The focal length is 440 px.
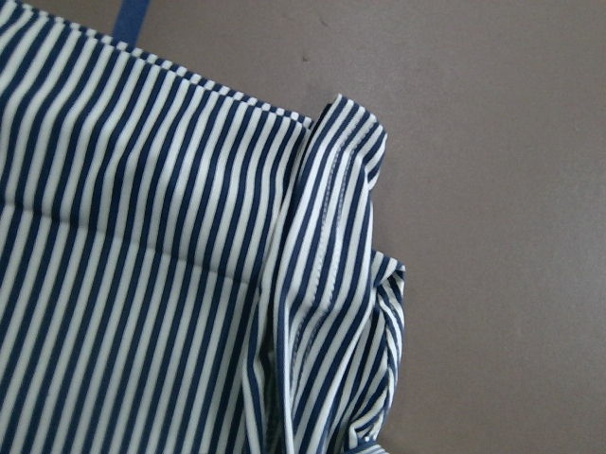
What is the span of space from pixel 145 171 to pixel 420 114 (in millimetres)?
128

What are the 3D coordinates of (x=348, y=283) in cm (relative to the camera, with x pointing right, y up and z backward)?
(1.7, -2.2, -16.4)

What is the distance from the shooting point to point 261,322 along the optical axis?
159 mm

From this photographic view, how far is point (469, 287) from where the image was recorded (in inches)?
7.99

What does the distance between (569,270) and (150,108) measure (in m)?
0.211

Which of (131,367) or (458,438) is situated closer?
(131,367)

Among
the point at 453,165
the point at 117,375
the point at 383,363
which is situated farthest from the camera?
the point at 453,165

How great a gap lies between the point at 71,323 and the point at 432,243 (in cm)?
15.0

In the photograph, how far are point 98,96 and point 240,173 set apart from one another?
0.190ft

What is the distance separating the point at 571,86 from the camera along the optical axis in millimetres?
238

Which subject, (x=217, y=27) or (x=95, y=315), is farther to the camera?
(x=217, y=27)

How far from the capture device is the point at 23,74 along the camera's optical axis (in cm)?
15.3

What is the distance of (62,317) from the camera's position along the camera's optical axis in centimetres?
15.2

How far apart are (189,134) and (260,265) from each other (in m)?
0.057

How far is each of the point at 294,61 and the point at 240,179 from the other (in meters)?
0.062

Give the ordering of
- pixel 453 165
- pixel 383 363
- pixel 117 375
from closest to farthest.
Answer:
pixel 117 375 < pixel 383 363 < pixel 453 165

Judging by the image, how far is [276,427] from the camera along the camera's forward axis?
6.20 inches

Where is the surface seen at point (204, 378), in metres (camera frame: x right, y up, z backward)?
(-0.037, -0.057, -0.161)

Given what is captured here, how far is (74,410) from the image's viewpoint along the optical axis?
5.86 inches

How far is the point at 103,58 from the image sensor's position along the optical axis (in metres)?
0.164

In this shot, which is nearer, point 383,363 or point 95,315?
point 95,315

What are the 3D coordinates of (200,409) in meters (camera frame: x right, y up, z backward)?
(-0.038, -0.067, -0.160)

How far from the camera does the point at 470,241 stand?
0.207 m
